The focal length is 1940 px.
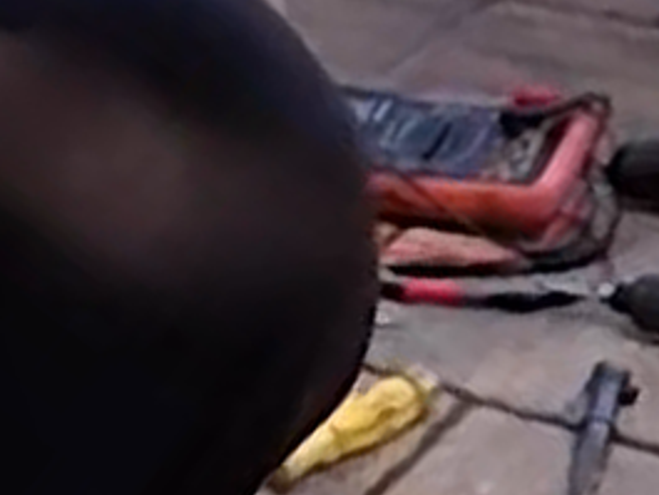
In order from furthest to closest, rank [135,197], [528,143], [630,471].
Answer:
[528,143] > [630,471] > [135,197]

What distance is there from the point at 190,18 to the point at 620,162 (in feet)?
2.42

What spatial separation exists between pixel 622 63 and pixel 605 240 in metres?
0.26

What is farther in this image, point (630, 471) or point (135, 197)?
point (630, 471)

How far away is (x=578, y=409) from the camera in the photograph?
95.1 centimetres

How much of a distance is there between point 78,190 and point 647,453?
58.2 centimetres

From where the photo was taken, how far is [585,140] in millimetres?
1103

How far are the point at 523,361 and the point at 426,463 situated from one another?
10.0cm

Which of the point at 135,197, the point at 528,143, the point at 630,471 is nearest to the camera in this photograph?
the point at 135,197

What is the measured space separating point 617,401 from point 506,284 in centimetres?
12.4

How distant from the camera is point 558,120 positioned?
1103 millimetres

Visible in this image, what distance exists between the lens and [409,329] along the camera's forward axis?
1016 millimetres

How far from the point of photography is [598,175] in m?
1.12

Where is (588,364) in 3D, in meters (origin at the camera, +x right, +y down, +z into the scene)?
(0.132, 0.060, 0.985)

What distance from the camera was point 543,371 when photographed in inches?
38.50

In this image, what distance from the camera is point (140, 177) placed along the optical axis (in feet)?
1.26

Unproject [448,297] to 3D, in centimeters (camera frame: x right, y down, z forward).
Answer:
(6.4, 2.7, 104.4)

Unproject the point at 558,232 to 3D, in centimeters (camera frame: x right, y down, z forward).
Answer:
(13.2, -0.9, 111.4)

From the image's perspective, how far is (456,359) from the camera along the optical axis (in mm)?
999

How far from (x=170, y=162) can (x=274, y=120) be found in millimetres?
27

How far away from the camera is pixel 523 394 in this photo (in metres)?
0.96

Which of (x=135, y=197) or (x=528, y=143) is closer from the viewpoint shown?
(x=135, y=197)
